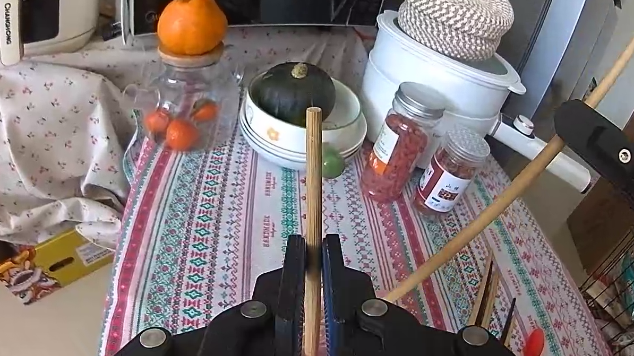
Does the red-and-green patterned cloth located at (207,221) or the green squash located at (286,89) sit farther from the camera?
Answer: The farther one is the green squash.
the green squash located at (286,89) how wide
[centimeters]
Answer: About 10.4 centimeters.
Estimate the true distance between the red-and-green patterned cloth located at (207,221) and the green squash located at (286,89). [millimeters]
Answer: Looks like 178 millimeters.
